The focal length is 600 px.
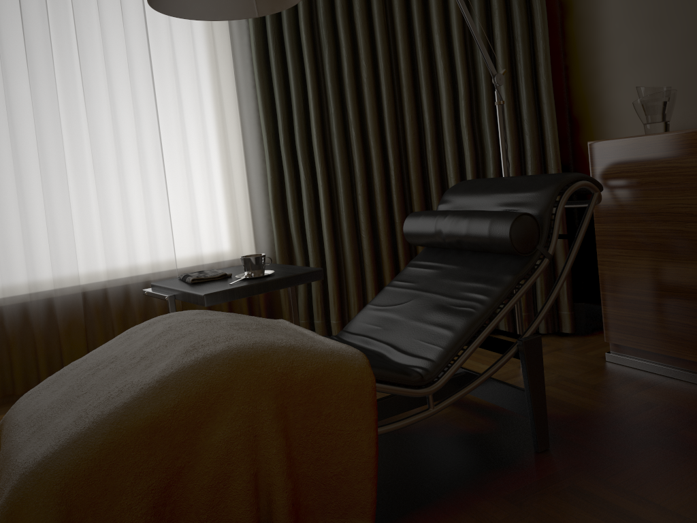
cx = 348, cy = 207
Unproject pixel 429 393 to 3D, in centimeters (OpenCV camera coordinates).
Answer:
(22, 50, 160)

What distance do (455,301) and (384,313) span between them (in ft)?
0.95

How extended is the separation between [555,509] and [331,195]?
6.40 ft

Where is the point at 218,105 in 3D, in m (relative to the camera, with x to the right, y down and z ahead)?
(-0.69, -0.54, 3.19)

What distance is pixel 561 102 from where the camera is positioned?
300 centimetres

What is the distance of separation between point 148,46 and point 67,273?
117 cm

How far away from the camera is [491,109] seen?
289 centimetres

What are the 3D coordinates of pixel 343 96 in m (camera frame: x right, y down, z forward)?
(-0.03, -0.58, 3.14)

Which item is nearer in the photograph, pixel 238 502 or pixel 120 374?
pixel 238 502

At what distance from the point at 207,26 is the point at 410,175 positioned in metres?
1.33

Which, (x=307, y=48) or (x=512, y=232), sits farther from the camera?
(x=307, y=48)

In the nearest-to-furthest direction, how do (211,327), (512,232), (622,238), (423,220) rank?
1. (211,327)
2. (512,232)
3. (423,220)
4. (622,238)

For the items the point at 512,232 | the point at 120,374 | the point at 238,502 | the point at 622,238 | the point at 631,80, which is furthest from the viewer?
the point at 631,80

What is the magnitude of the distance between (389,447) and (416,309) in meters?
0.44

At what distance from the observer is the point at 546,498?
1520mm

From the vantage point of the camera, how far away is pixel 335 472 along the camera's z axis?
1416mm

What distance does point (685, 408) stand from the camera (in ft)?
6.37

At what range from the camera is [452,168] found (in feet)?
9.82

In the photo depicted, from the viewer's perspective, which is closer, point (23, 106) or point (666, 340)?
point (666, 340)

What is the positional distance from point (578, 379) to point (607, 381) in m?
0.10

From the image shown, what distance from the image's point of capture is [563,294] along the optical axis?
2.82 meters

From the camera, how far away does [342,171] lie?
3.08 meters

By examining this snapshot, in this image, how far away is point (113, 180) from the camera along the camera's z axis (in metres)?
2.95
